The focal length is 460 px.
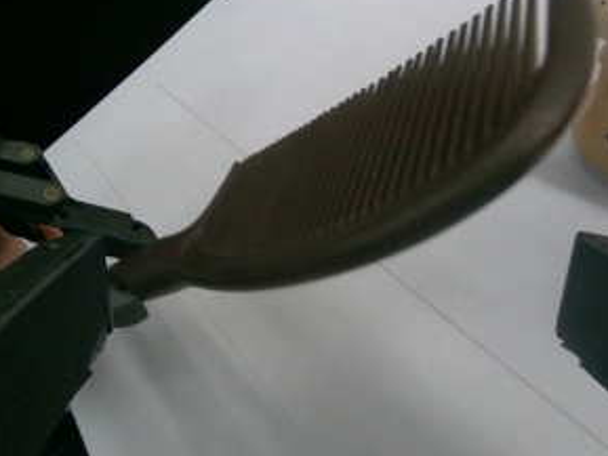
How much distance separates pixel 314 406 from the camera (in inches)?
9.21

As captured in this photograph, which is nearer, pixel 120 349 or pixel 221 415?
pixel 221 415

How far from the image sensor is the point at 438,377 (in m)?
0.22

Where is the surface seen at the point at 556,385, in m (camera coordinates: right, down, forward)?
(0.108, 0.068, 0.199)

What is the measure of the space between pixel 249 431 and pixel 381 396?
73 millimetres

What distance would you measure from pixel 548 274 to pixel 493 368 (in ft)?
0.17

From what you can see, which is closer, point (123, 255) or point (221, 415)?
point (123, 255)

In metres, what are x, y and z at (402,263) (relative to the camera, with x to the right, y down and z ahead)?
(0.054, 0.019, 0.252)

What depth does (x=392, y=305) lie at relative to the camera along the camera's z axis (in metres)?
0.24

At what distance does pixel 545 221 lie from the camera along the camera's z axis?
23.4 cm

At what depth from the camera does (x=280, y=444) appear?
0.23 m

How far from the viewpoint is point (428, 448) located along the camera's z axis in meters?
0.21

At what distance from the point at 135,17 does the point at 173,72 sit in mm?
736

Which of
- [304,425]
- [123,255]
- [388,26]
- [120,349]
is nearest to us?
[123,255]

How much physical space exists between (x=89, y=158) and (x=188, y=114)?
0.350ft

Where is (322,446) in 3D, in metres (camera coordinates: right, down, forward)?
(0.009, 0.106, 0.223)

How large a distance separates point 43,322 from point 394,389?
18.9 cm

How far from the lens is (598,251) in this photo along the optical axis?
0.08 metres

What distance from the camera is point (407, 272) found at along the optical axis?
24.9cm

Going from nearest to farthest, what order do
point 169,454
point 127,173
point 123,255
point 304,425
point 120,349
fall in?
point 123,255 → point 304,425 → point 169,454 → point 120,349 → point 127,173

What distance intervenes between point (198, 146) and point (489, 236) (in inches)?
9.13

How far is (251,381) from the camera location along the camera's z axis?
0.831 ft

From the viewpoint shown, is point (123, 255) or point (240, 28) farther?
point (240, 28)
